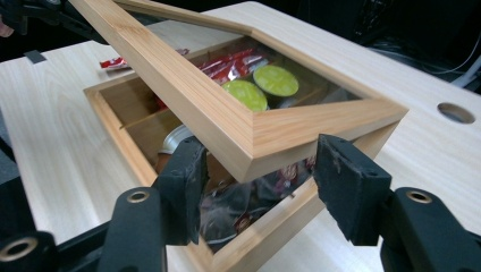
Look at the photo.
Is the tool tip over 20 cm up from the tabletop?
no
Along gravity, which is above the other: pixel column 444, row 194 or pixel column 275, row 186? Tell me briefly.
Pixel column 275, row 186 is higher.
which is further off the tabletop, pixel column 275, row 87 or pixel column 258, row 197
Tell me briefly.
It's pixel column 275, row 87.
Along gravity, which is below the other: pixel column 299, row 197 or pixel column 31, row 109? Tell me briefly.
It's pixel column 31, row 109.
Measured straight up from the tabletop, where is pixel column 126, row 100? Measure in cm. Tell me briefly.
It's 5.2 cm up.
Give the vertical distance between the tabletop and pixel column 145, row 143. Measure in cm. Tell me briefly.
It's 5.1 cm up.
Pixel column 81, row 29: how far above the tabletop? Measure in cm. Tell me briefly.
It's 13.7 cm up.
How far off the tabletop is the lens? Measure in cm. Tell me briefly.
It's 23.0 cm up.
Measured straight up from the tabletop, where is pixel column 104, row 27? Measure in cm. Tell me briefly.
It's 15.7 cm up.
